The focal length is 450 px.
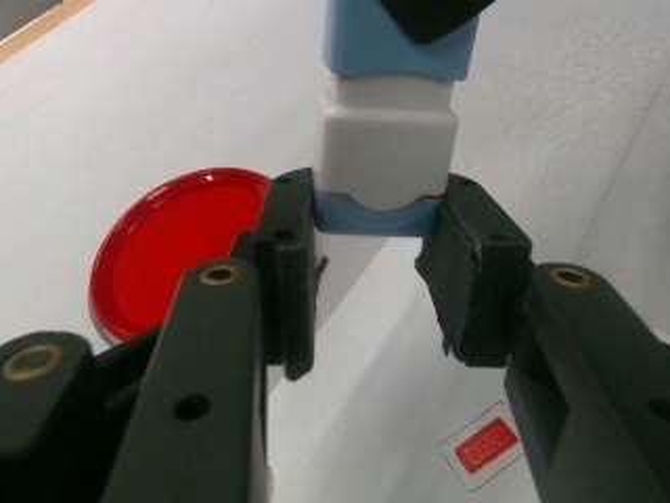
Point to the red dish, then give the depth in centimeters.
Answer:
(170, 246), 16.3 centimeters

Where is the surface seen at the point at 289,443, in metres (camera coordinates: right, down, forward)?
(-0.013, 0.053, 0.126)

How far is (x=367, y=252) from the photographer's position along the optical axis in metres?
0.158

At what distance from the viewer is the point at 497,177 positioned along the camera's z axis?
0.165m

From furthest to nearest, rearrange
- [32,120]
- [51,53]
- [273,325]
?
[51,53]
[32,120]
[273,325]

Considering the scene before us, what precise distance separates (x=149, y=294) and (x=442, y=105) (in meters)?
0.112

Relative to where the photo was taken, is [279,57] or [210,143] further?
[279,57]

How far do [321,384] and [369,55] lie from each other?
0.299 feet

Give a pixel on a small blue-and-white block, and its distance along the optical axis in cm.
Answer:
(388, 135), 9.4 cm

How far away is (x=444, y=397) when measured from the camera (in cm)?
12.4

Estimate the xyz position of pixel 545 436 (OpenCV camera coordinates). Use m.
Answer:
(0.030, 0.027, 0.065)

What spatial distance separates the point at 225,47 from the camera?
0.869 ft

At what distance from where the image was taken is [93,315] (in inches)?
5.88

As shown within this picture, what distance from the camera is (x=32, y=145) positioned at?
248 mm

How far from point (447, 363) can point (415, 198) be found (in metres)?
0.055

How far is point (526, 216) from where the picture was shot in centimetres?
15.3

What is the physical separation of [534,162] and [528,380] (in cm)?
11.6

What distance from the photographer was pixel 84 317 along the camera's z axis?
0.169 m

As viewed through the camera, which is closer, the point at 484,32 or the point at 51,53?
the point at 484,32
